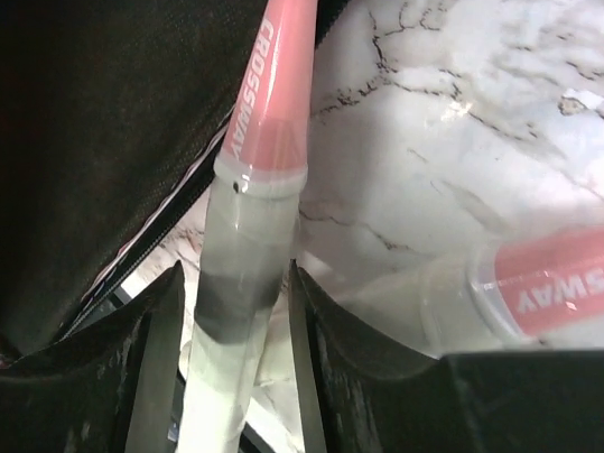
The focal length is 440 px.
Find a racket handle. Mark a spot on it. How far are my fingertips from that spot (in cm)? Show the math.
Where the fingertips would meet: pixel (235, 277), depth: about 14.9 cm
Racket handle: pixel (257, 194), depth: about 11.1 cm
Ahead = object depth - fingertip depth = 11.1 - 14.9 = -3.8 cm
Right of the fingertips: about 0.7 cm
Down from the fingertips: about -2.6 cm
Total distance = sqrt(ahead^2 + right^2 + down^2) = sqrt((-3.8)^2 + 0.7^2 + (-2.6)^2) = 4.7 cm
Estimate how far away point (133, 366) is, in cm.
8.2
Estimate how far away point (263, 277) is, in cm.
12.7
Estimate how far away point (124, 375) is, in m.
0.08
